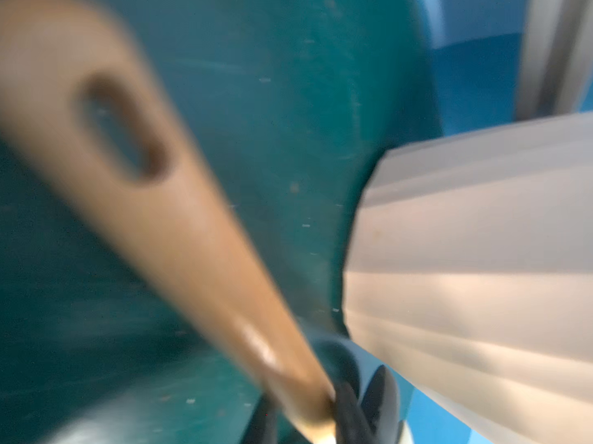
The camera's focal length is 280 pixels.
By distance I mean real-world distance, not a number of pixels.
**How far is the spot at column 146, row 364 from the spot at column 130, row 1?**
about 3 in

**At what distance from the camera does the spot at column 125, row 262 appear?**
about 3 in

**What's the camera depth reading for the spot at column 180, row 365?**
about 4 in

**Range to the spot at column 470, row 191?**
about 5 in

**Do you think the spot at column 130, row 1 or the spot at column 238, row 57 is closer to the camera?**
the spot at column 130, row 1

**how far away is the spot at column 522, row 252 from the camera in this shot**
about 4 in

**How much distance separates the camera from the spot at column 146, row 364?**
about 3 in

